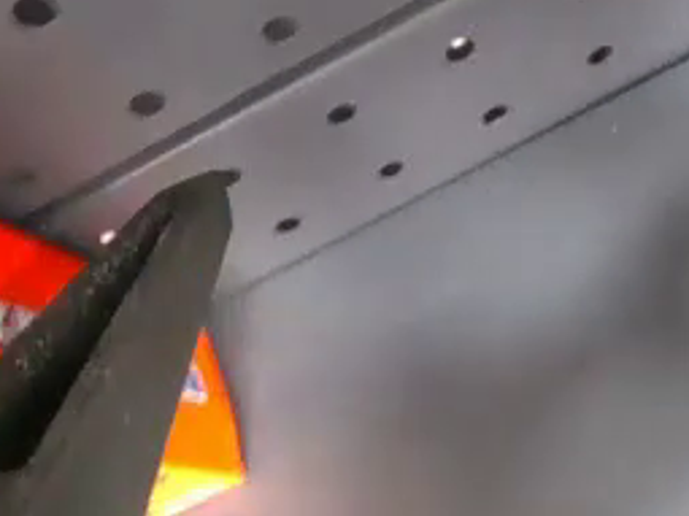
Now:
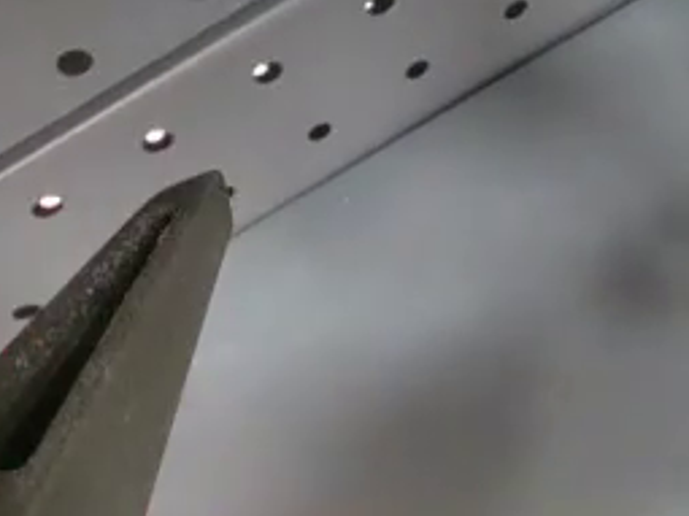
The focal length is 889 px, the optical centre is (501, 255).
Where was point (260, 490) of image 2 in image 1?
[536, 418]
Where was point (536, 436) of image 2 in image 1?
out of view
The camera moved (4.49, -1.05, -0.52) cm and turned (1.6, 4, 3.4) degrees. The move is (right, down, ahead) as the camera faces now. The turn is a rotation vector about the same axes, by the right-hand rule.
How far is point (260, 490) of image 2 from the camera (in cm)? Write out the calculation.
In image 1: (536, 418)
Lens distortion: small
Without the rotation = (536, 418) rotated by (-1.6, -4, -3.4) degrees = (484, 443)
Parallax in x = 484 − 260 = 224 px
Pixels from centre = 484 − 501 = -17 px
Depth = (focal length × move right − pixels from centre × move ahead) ÷ parallax = (889 × 4.49 − (-17) × (-0.52)) ÷ 224 = (3991.61 − 8.84) ÷ 224 = 3982.77 ÷ 224 = 17.8 cm
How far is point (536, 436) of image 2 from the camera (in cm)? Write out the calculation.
In image 1: out of view, so can't triangulate
Depth by eye ≈ 17.4 cm
